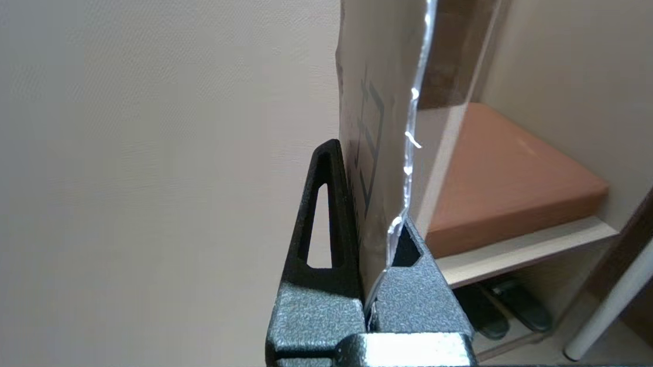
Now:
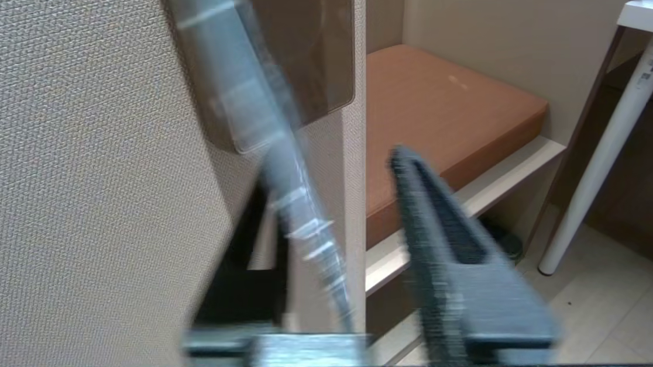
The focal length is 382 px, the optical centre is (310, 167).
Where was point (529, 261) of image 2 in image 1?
[557, 341]
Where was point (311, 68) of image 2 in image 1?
[449, 69]
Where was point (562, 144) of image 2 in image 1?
[614, 229]
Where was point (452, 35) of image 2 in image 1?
[529, 105]
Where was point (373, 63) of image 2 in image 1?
hidden
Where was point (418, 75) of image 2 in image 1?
[489, 131]
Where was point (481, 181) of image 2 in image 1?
[527, 239]
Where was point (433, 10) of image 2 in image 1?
[517, 79]
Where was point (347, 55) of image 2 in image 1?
[472, 68]
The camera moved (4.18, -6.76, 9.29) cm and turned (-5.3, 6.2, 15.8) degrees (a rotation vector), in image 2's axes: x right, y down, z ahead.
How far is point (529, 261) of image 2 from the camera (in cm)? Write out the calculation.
In image 1: (557, 341)
Lens distortion: small
Corrected for the turn = (557, 341) rotated by (5.3, -6.2, -15.8) degrees = (526, 230)
Disparity in y = 230 - 261 = -31 px
Pixels from centre = 230 - 167 = 63 px
Depth = (focal length * move down - pixels from centre * move ahead) / disparity = (382 * (-6.76) - 63 * 9.29) / (-31) = (-2582.32 - 585.27) / (-31) = -3167.59 / (-31) = 102.2 cm
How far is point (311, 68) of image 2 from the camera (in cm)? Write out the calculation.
In image 1: (449, 69)
Lens distortion: small
Corrected for the turn = (449, 69) rotated by (5.3, -6.2, -15.8) degrees = (372, 5)
Disparity in y = 5 - 68 = -63 px
Pixels from centre = 5 - 167 = -162 px
Depth = (focal length * move down - pixels from centre * move ahead) / disparity = (382 * (-6.76) - (-162) * 9.29) / (-63) = (-2582.32 - (-1504.98)) / (-63) = -1077.34 / (-63) = 17.1 cm
